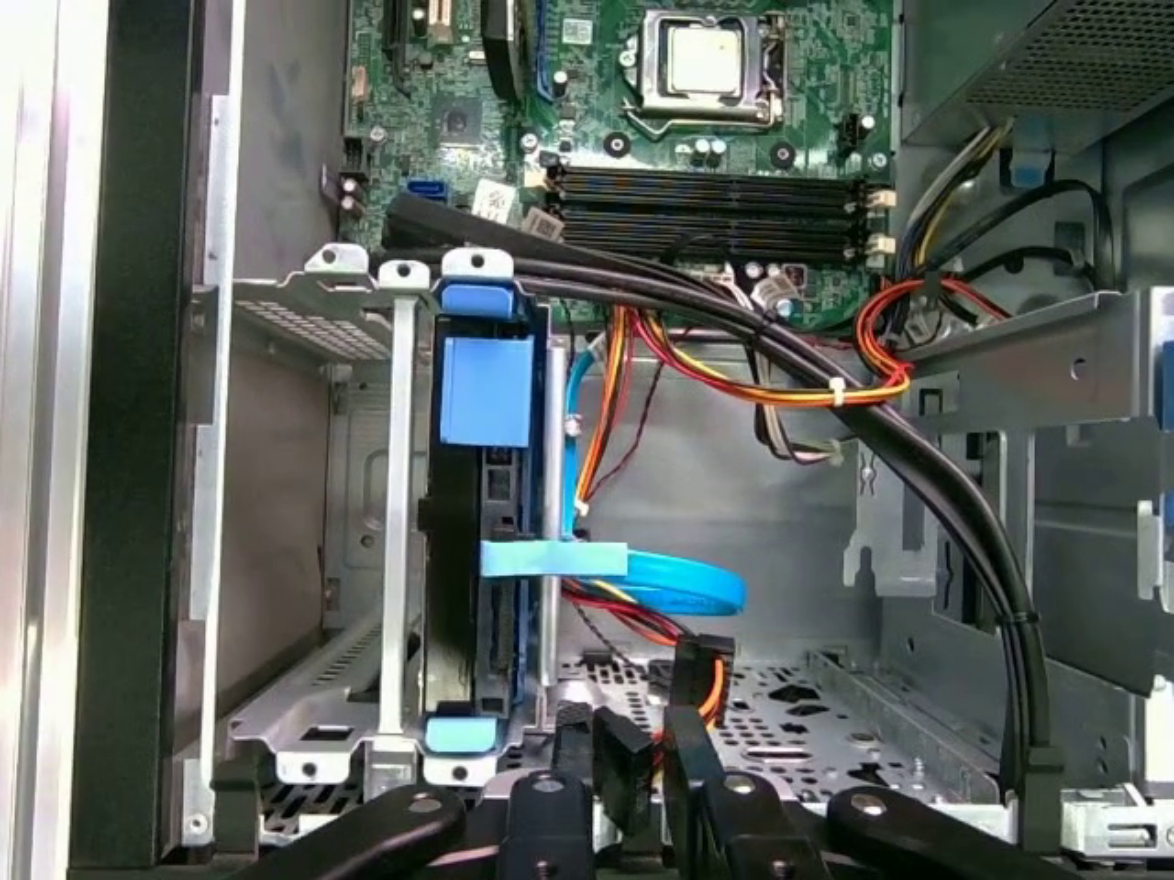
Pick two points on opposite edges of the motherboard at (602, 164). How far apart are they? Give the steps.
Real span ≈ 24.1 cm
Opposite edges: (343, 164), (888, 164)
Apparent span = 888 − 343 = 545 px
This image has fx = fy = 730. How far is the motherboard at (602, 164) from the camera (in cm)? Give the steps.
Distance = focal length × real span ÷ apparent span = 730 × 24.1 ÷ 545 = 32.3 cm
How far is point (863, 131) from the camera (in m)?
0.320
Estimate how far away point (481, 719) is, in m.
0.172
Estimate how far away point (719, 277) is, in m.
0.300
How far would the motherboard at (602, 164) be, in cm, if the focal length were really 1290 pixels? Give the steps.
Distance = focal length × real span ÷ apparent span = 1290 × 24.1 ÷ 545 = 57.0 cm
